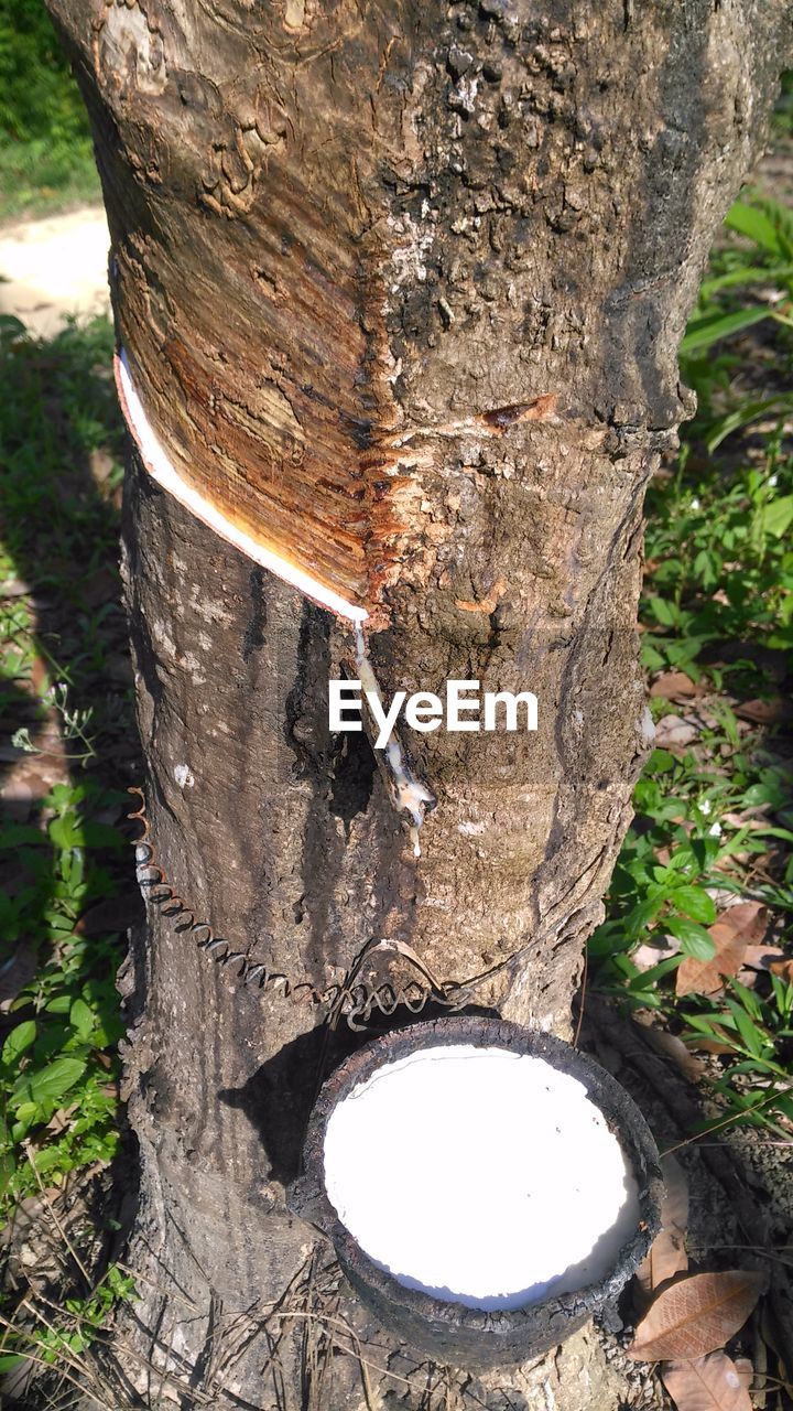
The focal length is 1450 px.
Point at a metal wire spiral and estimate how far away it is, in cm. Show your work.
Location: (274, 981)
Edge pixels: (139, 882), (460, 1006)
Apparent size = √((460 − 139)² + (1006 − 882)²) = 344 px
Real size ≈ 13.3 cm
Depth = focal length × real size / apparent size = 1450 × 13.3 / 344 = 56.1 cm
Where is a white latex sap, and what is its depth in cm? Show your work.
Location: (480, 1177)
Edge pixels: (327, 1127), (636, 1228)
Apparent size = √((636 − 327)² + (1228 − 1127)²) = 325 px
Real size ≈ 11.8 cm
Depth = focal length × real size / apparent size = 1450 × 11.8 / 325 = 52.6 cm
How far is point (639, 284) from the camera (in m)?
0.434
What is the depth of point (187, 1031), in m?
0.585
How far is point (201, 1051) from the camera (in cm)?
58.4
